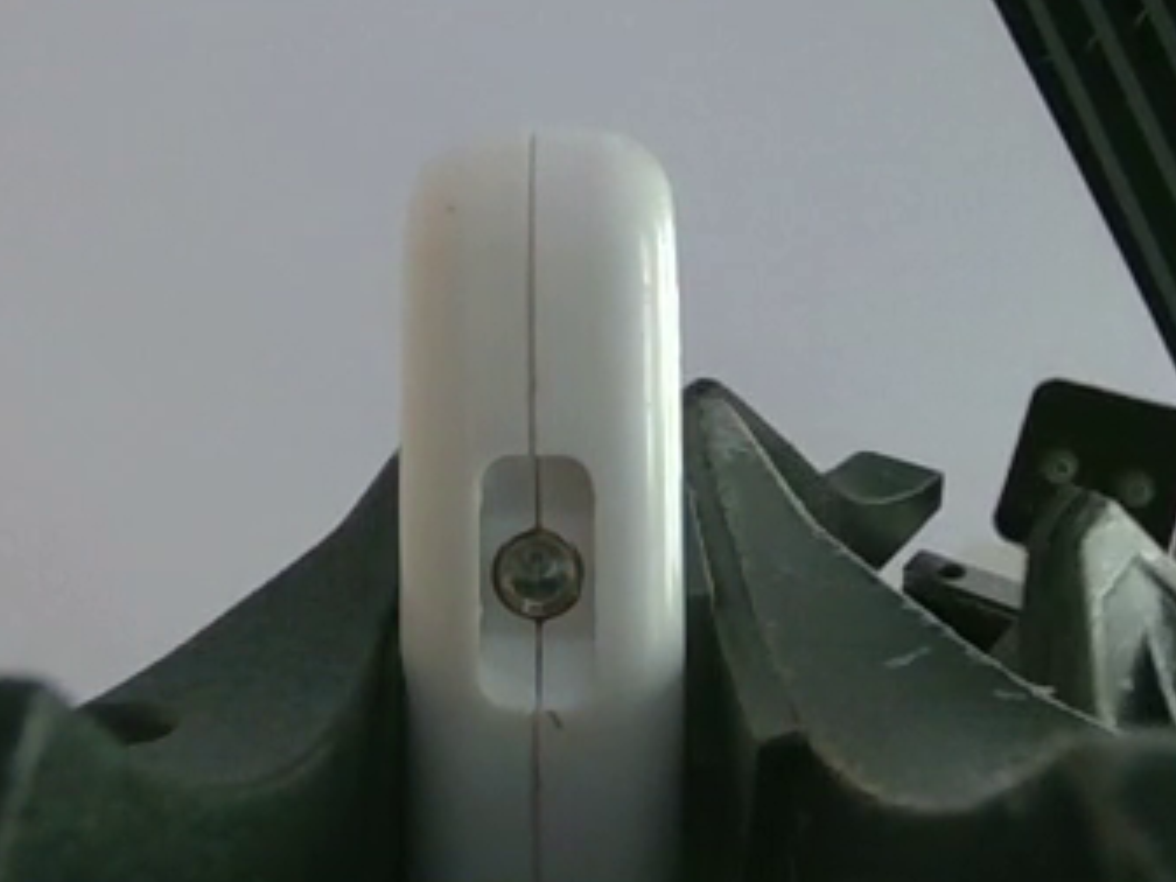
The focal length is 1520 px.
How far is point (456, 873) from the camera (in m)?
0.086
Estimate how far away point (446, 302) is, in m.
0.090
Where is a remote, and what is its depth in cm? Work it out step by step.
Position in the image: (533, 271)
Opposite edges: (400, 577), (680, 577)
Size in pixels = 680 - 400 = 280 px
Real size ≈ 1.6 cm
Distance = focal length * real size / size in pixels = 1520 * 1.6 / 280 = 8.7 cm
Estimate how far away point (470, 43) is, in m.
0.960
